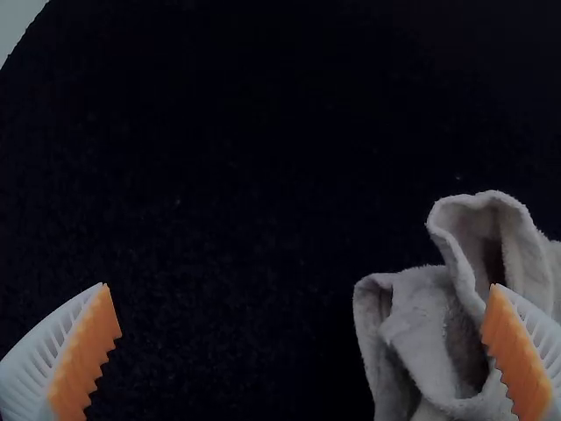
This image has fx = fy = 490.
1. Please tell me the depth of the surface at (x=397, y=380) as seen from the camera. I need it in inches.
Its depth is about 7.3 in.
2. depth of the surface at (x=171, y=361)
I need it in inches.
I'd estimate 7.5 in.
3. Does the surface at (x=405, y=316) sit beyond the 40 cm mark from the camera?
no
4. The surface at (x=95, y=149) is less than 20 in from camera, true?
yes
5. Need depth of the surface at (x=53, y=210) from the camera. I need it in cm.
Depth: 21.3 cm.
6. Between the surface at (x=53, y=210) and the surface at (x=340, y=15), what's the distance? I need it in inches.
About 11.4 in, straight-line.
